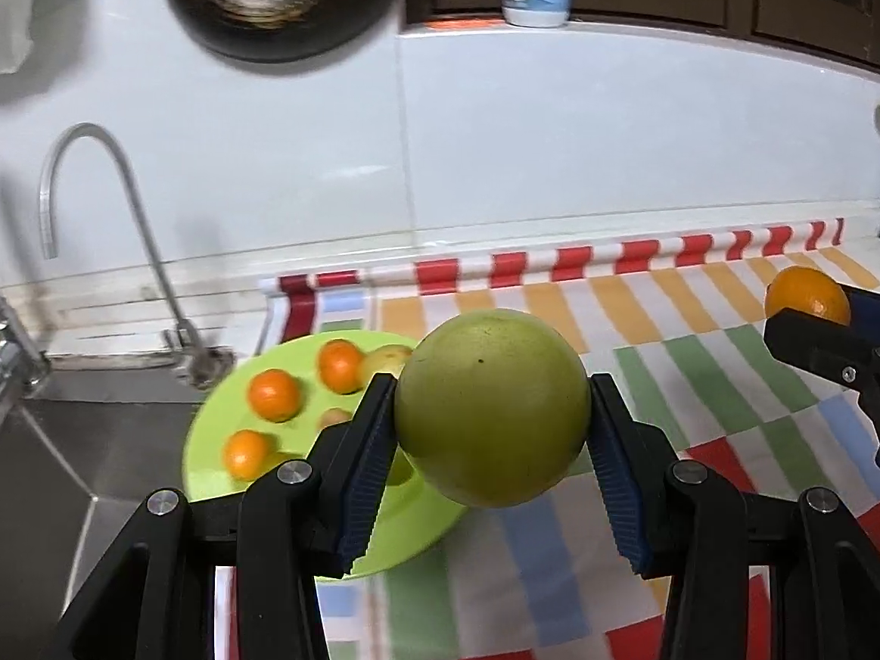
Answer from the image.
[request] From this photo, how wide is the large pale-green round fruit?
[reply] 4.7 centimeters
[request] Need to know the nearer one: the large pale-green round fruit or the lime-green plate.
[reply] the large pale-green round fruit
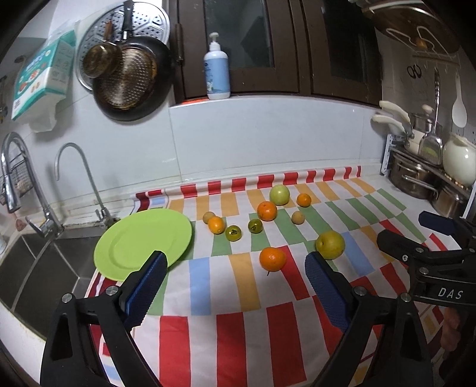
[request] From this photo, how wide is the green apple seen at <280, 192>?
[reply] 4.8 centimeters
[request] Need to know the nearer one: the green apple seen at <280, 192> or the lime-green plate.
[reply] the lime-green plate
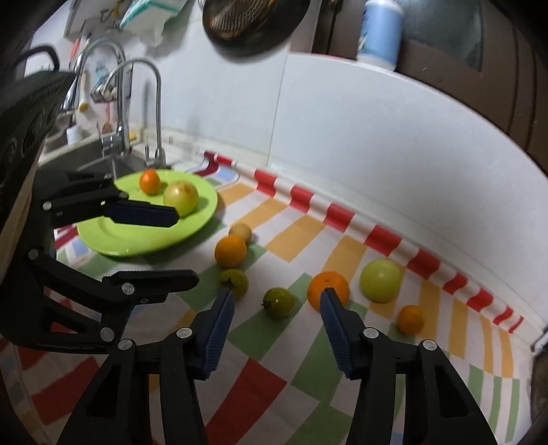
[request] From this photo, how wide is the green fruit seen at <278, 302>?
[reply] 2.7 centimeters
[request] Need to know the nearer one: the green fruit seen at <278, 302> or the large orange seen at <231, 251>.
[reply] the green fruit
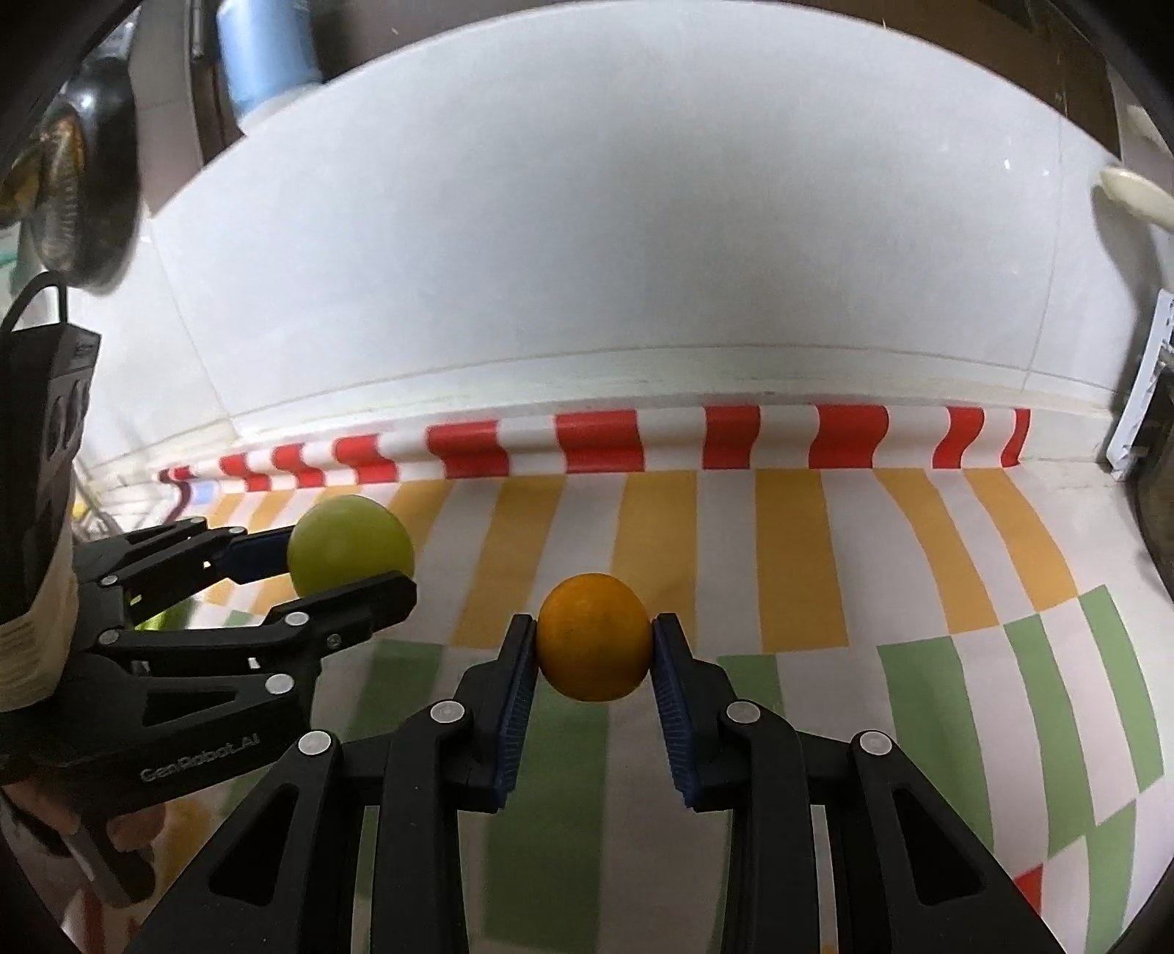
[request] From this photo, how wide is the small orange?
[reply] 2.8 centimeters
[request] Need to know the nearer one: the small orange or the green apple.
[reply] the small orange
